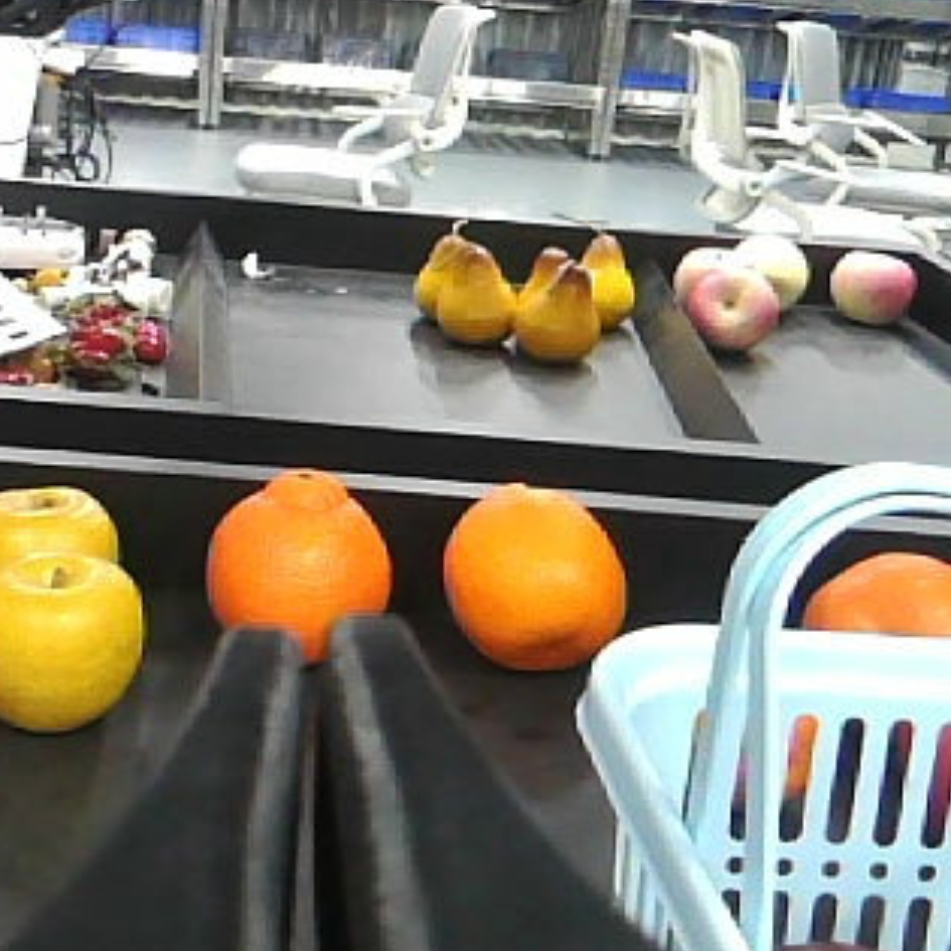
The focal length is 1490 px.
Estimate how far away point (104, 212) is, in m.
1.539
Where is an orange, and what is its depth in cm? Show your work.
Location: (532, 572)
Endpoints: (472, 641), (594, 519)
Apparent span = √((594 − 472)² + (641 − 519)²) = 173 px
Actual span ≈ 8.7 cm
Distance = focal length × actual span / apparent span = 1490 × 8.7 / 173 = 74.9 cm
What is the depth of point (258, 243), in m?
1.557
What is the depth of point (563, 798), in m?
0.664
